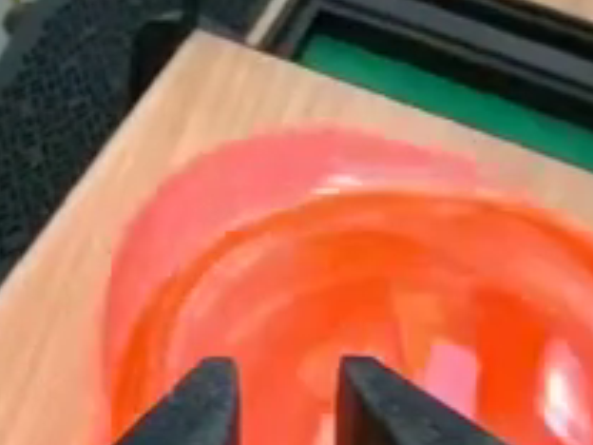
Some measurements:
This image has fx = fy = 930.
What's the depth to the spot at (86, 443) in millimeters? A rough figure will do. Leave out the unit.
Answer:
182
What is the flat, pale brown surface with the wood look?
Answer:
It is a wooden tabletop.
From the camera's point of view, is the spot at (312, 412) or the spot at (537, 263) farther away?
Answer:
spot at (537, 263)
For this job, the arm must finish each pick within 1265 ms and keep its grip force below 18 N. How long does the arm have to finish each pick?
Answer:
1265 ms
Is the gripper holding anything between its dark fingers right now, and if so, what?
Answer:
Nothing that I can see
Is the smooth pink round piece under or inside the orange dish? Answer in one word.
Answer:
Under
